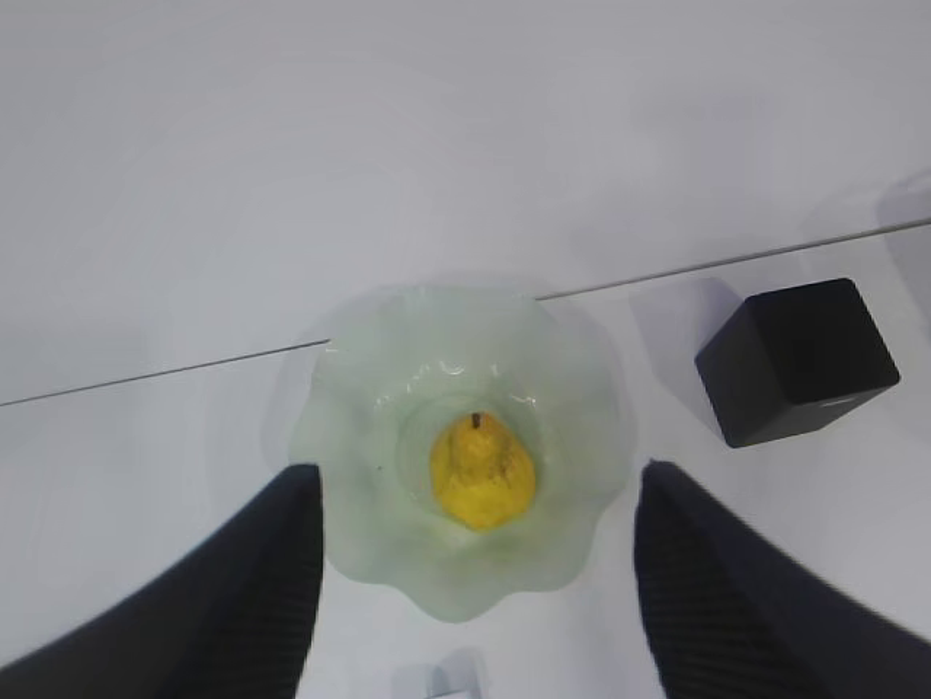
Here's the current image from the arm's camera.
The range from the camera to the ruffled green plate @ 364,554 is 44.6 cm.
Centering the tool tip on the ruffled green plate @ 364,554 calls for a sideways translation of 6.7 cm left.
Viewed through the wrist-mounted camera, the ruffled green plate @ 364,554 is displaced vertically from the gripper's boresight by 21.9 cm down.
